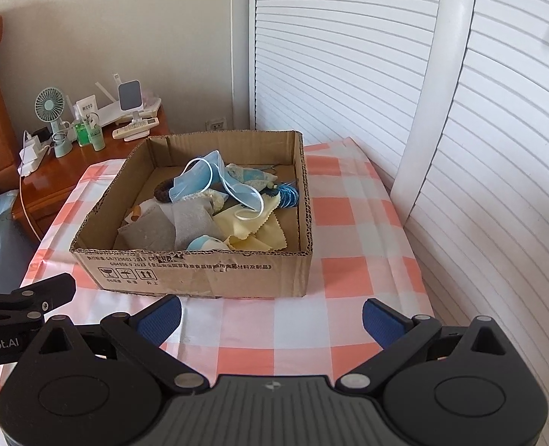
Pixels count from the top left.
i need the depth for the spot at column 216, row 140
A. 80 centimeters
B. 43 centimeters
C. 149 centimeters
B. 43 centimeters
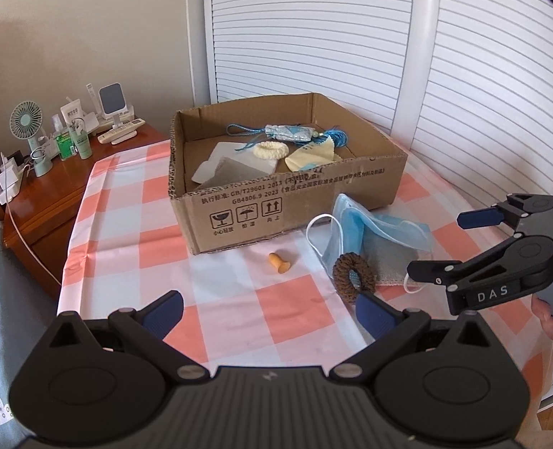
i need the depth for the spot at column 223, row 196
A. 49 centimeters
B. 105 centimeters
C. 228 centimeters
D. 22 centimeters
D. 22 centimeters
